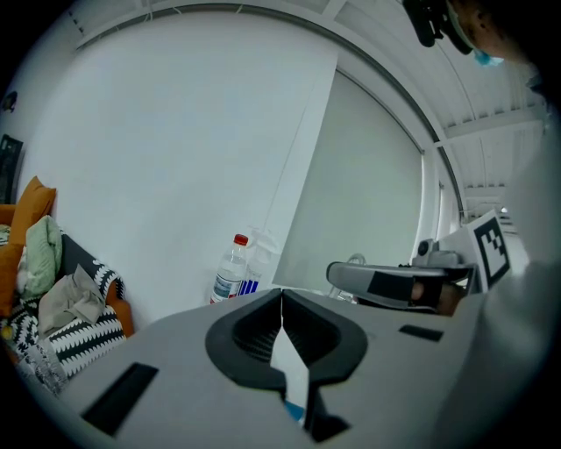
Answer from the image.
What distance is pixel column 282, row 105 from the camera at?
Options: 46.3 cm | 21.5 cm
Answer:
46.3 cm
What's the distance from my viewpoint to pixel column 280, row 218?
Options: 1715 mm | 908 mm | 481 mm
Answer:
481 mm
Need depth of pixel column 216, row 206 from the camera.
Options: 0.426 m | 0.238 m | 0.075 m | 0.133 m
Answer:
0.426 m
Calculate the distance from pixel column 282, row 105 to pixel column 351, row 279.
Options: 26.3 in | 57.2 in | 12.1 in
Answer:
26.3 in
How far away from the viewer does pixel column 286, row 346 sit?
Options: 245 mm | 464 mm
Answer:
245 mm
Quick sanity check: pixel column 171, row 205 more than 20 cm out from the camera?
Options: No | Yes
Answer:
Yes
